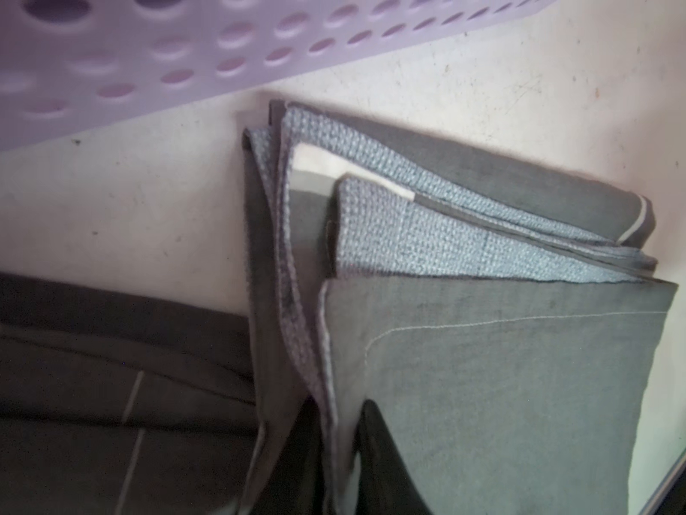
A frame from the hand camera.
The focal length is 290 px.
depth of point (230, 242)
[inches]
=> It's roughly 4.0 inches from the lens.
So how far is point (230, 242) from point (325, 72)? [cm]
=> They're about 6.8 centimetres apart.
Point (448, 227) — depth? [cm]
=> The depth is 11.5 centimetres.
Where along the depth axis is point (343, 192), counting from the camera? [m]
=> The depth is 0.097 metres.
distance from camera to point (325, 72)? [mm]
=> It's roughly 106 millimetres from the lens.
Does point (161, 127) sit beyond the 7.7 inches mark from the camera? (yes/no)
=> no
